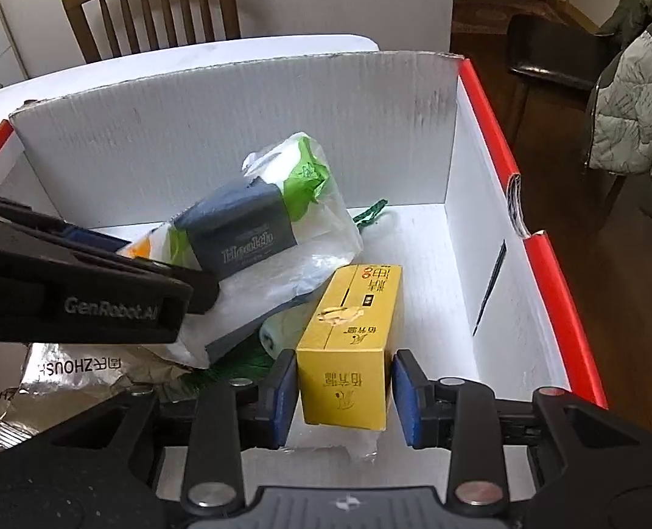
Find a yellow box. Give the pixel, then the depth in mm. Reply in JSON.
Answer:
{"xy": [351, 333], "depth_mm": 138}

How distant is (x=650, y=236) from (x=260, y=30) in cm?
133.6

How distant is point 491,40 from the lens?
203.7cm

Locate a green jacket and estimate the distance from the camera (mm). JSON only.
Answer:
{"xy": [649, 90], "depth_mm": 806}

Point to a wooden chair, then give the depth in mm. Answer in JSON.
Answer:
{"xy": [156, 5], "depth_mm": 954}

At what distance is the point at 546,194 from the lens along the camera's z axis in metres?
1.334

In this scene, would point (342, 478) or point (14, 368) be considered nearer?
point (342, 478)

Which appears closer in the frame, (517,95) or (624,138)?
(624,138)

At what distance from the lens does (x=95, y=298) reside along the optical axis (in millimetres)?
102

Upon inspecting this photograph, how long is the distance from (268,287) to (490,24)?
250.5cm

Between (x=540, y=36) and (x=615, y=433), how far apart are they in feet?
4.542

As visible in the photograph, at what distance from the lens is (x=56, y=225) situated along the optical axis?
6.82 inches

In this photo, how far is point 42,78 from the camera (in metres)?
0.499

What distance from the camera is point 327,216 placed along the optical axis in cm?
19.4

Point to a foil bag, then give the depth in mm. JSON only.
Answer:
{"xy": [65, 376], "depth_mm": 181}

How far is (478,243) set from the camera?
209 millimetres

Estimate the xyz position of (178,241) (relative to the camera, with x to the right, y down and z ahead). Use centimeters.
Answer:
(-6.1, -0.9, 18.1)

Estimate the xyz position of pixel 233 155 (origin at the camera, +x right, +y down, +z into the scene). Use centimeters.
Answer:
(-5.5, -6.5, 26.2)

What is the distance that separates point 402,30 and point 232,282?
116.6 centimetres

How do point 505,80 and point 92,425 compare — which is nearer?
point 92,425

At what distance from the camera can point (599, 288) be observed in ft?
3.621
